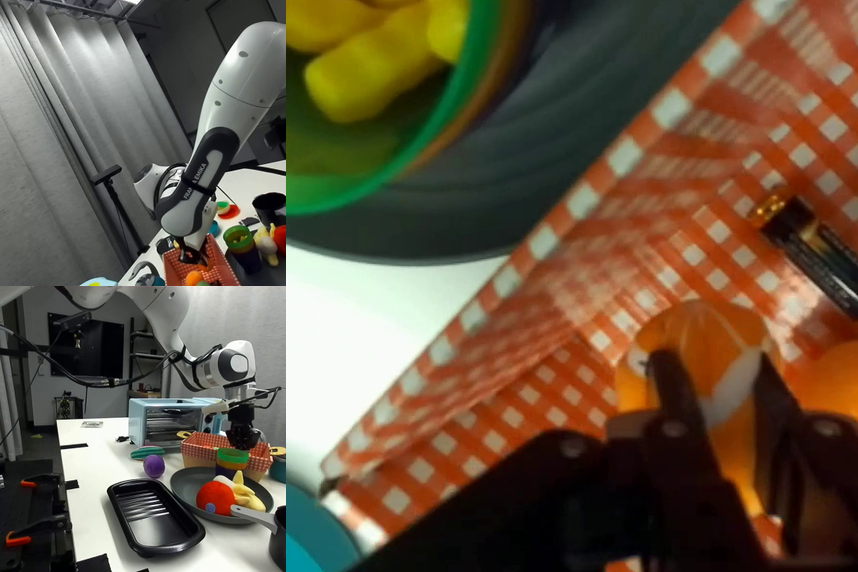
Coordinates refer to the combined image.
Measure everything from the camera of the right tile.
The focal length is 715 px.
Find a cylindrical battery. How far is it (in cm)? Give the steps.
Location: (829, 261)
Edge pixels: (809, 280), (844, 243)
Size in pixels = √((844 - 809)² + (280 - 243)²) = 51 px
Actual size ≈ 1.4 cm
Distance from the camera = focal length × actual size / size in pixels = 715 × 1.4 / 51 = 19.6 cm
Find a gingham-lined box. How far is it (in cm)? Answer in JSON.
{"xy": [543, 241], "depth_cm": 11.8}
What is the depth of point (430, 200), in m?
0.222
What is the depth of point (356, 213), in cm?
22.4
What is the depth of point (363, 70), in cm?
14.2
